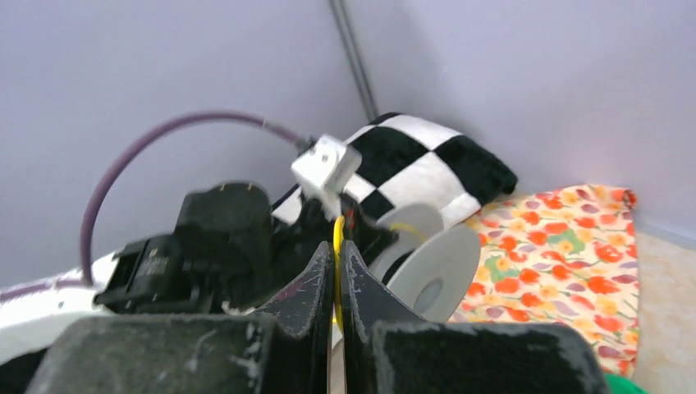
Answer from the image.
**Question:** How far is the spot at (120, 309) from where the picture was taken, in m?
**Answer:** 0.285 m

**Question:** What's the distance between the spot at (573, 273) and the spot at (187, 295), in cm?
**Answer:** 62.1 cm

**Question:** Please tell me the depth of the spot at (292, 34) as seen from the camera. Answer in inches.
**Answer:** 31.0 in

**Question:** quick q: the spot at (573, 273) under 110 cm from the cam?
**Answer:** yes

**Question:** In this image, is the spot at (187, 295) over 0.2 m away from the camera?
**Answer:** yes

